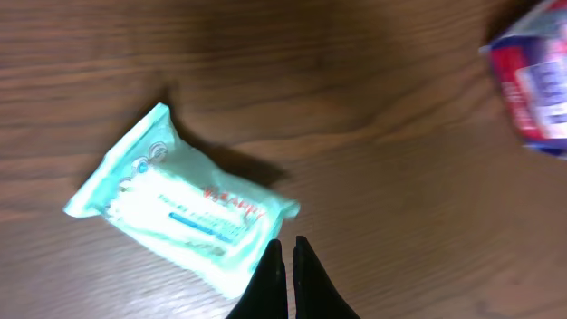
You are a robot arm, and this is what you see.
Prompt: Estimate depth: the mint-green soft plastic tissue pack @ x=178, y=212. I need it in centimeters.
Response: roughly 17.7 centimeters

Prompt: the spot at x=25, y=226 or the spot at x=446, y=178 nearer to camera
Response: the spot at x=25, y=226

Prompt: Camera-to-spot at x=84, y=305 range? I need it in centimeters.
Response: roughly 19.4 centimeters

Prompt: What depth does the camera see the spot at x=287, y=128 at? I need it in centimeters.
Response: roughly 22.7 centimeters

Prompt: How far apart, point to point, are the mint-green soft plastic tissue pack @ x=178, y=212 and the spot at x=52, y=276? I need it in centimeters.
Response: roughly 9.7 centimeters

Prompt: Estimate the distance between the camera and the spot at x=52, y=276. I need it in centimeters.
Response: roughly 18.7 centimeters

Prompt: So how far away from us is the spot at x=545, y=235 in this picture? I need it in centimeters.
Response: roughly 32.2 centimeters

